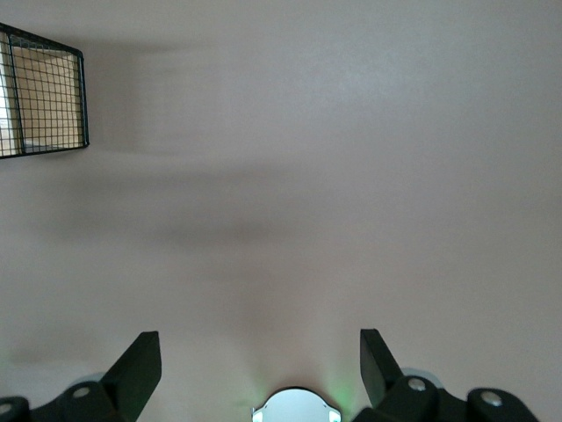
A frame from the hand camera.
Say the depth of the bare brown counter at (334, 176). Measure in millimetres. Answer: 589 millimetres
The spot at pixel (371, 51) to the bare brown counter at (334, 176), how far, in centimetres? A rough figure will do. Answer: 21 centimetres
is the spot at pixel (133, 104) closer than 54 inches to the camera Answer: Yes
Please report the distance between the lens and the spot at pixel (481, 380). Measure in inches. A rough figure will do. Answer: 27 inches
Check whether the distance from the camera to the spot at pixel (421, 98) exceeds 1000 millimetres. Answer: No
